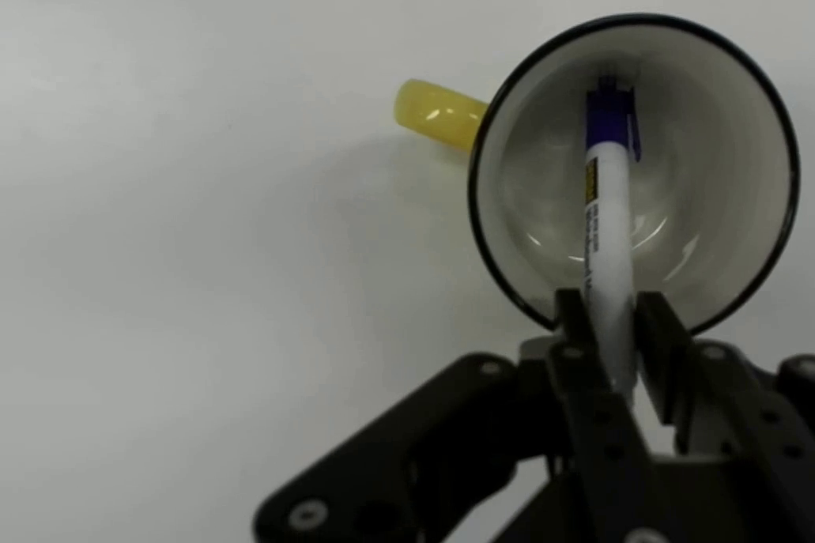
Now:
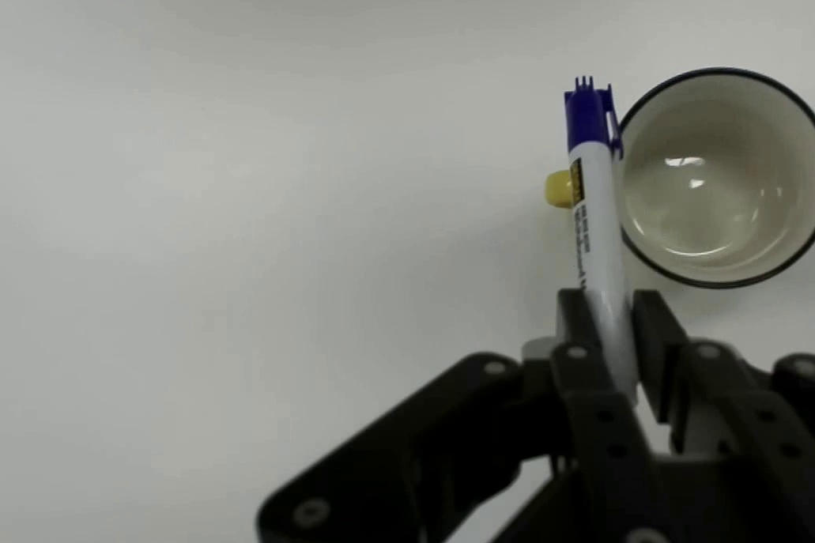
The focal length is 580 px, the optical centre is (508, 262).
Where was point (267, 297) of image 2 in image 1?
[0, 232]
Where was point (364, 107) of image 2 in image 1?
out of view
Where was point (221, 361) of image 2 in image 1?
out of view
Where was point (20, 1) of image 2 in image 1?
out of view
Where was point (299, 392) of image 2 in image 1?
[76, 366]
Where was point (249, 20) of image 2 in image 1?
out of view
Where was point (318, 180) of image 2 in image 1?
[56, 44]
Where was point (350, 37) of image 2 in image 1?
out of view
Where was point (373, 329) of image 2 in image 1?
[179, 271]
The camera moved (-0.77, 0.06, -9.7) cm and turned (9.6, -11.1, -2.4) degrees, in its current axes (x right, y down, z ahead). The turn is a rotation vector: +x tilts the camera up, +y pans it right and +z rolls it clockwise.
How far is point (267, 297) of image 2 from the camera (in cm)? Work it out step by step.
Match in image 1: (0, 232)
Lens distortion: small
Corrected for the turn = (0, 232) rotated by (-9.6, 11.1, 2.4) degrees = (170, 311)
Disparity in x = 170 - 267 = -97 px
Pixels from centre = 170 - 508 = -338 px
Depth = (focal length · move right - pixels from centre · move ahead) / disparity = (580 · (-0.77) - (-338) · (-9.7)) / (-97) = (-446.6 - 3278.6) / (-97) = -3725.2 / (-97) = 38.4 cm
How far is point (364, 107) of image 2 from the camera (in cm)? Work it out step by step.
Match in image 1: out of view, so can't triangulate
Estimated depth ≈ 37.0 cm
